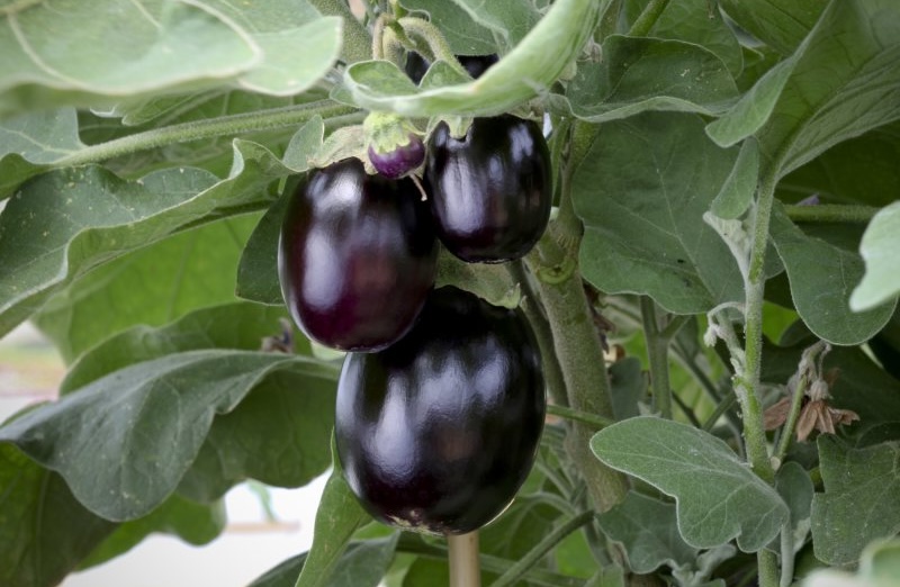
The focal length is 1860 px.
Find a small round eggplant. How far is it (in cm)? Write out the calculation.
Location: (442, 417)
Opposite edges: (390, 523), (496, 307)
Size in the image = sqrt((496 - 390)**2 + (523 - 307)**2) = 241 px
True size ~ 12.4 cm
Distance from the camera = focal length * true size / size in the image = 1860 * 12.4 / 241 = 95.7 cm
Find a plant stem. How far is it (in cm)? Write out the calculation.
Location: (755, 358)
Opposite edges: (762, 584), (765, 172)
Size in the image = sqrt((765 - 762)**2 + (584 - 172)**2) = 412 px
True size ~ 21.9 cm
Distance from the camera = focal length * true size / size in the image = 1860 * 21.9 / 412 = 98.9 cm
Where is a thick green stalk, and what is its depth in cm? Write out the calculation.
Location: (213, 129)
Opposite edges: (53, 163), (354, 109)
Size in the image = sqrt((354 - 53)**2 + (163 - 109)**2) = 306 px
True size ~ 17.2 cm
Distance from the camera = focal length * true size / size in the image = 1860 * 17.2 / 306 = 104.5 cm
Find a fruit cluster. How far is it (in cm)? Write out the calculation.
Location: (416, 334)
Opposite edges: (416, 138), (433, 530)
Size in the image = sqrt((433 - 416)**2 + (530 - 138)**2) = 392 px
True size ~ 19.9 cm
Distance from the camera = focal length * true size / size in the image = 1860 * 19.9 / 392 = 94.4 cm
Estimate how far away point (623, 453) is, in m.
0.96
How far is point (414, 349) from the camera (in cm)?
95.7
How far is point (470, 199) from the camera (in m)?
0.89
